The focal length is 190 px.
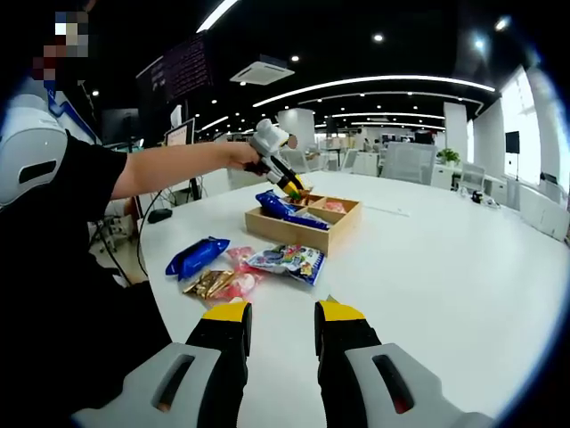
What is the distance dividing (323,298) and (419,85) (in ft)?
17.65

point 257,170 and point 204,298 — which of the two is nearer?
point 204,298

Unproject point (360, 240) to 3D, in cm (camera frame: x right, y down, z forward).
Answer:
(15.3, 4.7, 35.1)

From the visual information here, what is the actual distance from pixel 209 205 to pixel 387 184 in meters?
0.83

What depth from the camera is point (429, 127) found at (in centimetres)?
416.8

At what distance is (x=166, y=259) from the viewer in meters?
0.32

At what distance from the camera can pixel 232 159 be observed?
0.42m

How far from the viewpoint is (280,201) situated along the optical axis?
425 mm

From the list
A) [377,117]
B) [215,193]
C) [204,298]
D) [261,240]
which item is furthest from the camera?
[377,117]

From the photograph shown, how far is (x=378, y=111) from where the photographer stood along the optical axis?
4.66m

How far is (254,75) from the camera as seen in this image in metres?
2.70

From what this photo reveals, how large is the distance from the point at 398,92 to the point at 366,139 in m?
1.80

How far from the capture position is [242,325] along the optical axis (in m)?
0.08

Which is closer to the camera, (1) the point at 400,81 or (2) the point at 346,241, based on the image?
(2) the point at 346,241

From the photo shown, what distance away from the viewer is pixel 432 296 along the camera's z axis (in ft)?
0.59

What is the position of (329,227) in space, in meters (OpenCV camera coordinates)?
(0.079, 0.019, 0.311)

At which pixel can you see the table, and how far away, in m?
[427, 259], 0.256 m

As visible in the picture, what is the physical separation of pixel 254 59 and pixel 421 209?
3.19m
